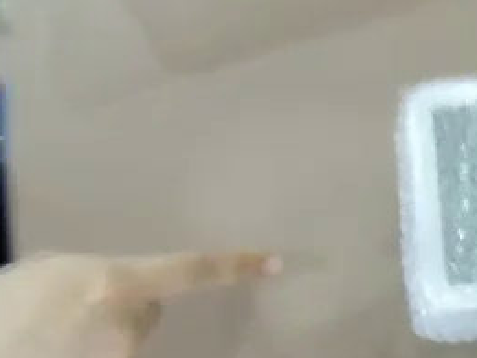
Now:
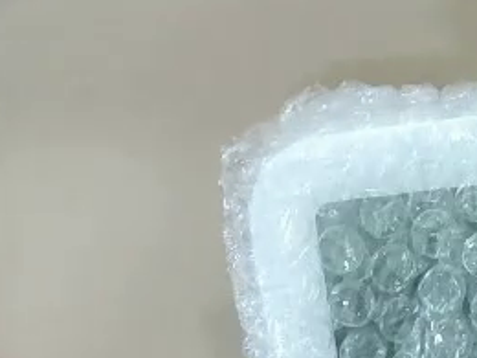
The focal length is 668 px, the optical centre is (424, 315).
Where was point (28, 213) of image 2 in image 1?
[260, 154]
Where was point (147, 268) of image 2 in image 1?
[324, 180]
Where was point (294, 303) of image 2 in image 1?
[418, 135]
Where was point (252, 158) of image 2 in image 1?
[407, 92]
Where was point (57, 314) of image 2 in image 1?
[262, 207]
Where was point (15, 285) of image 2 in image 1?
[238, 192]
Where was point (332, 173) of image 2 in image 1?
[435, 94]
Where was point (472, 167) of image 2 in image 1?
out of view
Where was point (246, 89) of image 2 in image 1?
[387, 101]
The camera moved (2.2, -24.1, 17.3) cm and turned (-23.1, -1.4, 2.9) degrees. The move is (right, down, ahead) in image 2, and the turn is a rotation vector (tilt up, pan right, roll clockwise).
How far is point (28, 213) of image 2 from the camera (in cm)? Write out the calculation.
In image 1: (260, 154)
Lens distortion: too large to triangulate
Depth by eye ≈ 20.2 cm
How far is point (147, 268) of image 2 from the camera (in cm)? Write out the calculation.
In image 1: (324, 180)
Lens distortion: too large to triangulate
Depth by eye ≈ 20.2 cm
